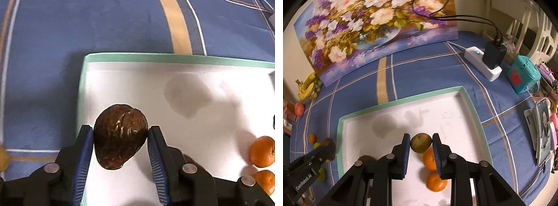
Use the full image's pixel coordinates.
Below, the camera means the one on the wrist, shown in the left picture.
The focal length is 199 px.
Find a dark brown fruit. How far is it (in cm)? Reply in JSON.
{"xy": [120, 137], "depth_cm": 11.0}
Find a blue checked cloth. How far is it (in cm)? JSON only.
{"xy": [82, 12], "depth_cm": 23.1}
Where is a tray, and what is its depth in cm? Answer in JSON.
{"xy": [180, 58], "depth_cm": 20.0}
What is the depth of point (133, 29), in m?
0.23
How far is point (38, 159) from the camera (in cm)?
16.3
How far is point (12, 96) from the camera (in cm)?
18.1
